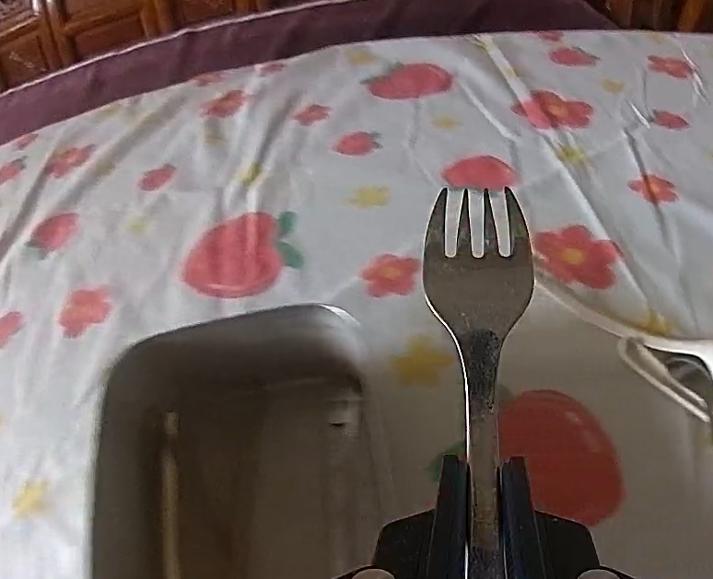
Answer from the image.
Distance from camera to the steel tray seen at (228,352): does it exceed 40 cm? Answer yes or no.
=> No
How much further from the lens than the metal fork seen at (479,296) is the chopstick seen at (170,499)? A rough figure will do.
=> Approximately 12 cm
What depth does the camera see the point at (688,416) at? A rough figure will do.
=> Approximately 23 cm
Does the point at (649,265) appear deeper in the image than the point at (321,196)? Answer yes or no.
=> No
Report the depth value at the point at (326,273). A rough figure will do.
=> Approximately 34 cm
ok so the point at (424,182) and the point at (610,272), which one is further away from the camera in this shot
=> The point at (424,182)
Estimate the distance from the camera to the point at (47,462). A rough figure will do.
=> Approximately 28 cm
